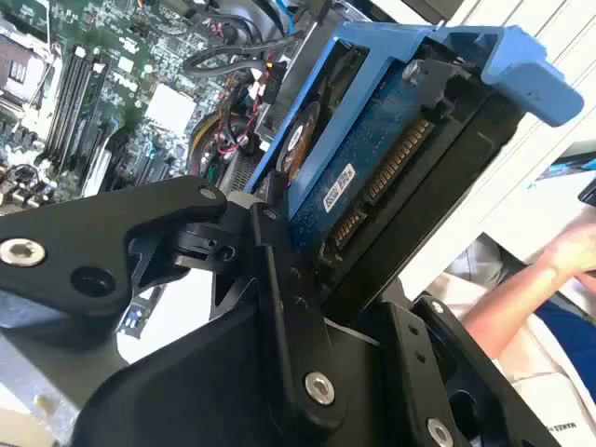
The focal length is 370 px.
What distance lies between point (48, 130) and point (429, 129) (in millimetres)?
474

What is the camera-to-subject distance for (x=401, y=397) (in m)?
0.075

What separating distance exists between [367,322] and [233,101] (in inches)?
12.99

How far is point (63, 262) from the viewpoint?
0.065m

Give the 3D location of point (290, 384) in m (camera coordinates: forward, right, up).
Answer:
(0.062, -0.001, -0.028)

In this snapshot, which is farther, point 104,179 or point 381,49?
point 104,179

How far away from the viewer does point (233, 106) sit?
0.385 m

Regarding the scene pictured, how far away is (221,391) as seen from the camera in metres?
0.063

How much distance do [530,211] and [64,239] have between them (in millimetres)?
724

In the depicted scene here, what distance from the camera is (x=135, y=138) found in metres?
0.440

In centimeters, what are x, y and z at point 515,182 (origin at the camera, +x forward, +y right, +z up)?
(48.8, 29.2, 5.3)

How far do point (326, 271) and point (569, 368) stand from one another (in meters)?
0.750

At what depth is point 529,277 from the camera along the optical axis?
0.658 meters

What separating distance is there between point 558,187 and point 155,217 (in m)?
0.706

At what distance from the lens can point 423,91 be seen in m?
0.094

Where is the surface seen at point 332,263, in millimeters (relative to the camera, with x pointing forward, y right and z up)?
(107, 10, -12)

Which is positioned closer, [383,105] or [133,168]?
[383,105]

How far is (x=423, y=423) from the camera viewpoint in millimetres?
69

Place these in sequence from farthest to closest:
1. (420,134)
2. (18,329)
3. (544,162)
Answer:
(544,162) → (420,134) → (18,329)

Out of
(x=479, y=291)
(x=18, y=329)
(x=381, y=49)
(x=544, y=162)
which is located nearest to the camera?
(x=18, y=329)

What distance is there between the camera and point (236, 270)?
109 millimetres

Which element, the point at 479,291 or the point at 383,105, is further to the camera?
the point at 479,291

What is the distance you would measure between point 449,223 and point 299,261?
47.6 cm
